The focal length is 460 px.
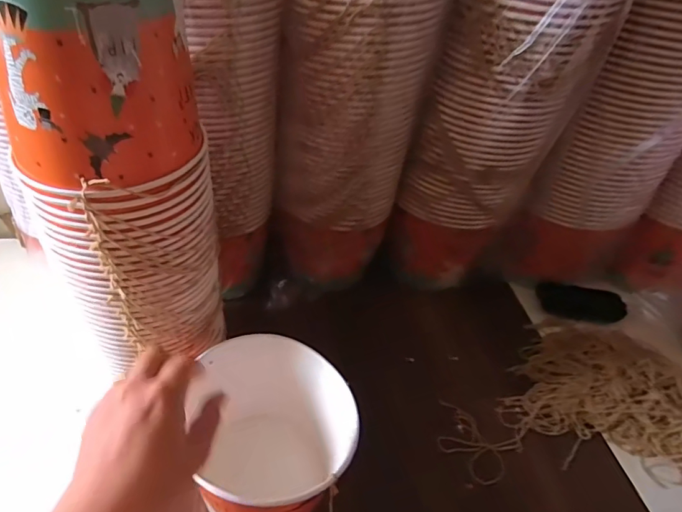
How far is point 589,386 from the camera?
60.9cm

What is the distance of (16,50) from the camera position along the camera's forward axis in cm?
26.0

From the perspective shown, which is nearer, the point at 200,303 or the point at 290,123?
the point at 200,303

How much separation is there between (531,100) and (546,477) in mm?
404

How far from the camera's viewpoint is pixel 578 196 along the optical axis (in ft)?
2.130

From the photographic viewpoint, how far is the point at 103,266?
348 millimetres

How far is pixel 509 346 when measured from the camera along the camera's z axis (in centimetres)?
70.7

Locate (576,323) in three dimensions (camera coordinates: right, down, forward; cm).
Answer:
(30.4, 9.3, 67.0)

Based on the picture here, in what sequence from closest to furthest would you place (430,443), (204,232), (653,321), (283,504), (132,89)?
(132,89) → (283,504) → (204,232) → (430,443) → (653,321)

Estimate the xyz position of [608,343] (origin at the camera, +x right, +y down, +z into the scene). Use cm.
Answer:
(32.1, 11.1, 62.8)

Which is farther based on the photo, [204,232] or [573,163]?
[573,163]

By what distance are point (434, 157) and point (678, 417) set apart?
402 millimetres

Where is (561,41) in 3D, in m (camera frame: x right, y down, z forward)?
(0.207, -0.208, 0.499)

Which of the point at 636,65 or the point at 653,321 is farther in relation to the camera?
the point at 653,321

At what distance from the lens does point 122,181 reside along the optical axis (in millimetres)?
318

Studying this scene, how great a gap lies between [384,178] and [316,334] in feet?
0.785

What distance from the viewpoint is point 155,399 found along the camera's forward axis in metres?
0.272

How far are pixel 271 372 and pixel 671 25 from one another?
0.543 meters

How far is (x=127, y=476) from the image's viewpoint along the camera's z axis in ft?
0.796

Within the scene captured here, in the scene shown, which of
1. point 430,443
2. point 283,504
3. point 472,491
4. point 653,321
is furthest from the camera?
point 653,321

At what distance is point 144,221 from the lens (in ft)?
1.115

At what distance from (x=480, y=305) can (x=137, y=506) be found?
60.9 centimetres

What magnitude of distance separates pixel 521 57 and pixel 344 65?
17.4 centimetres
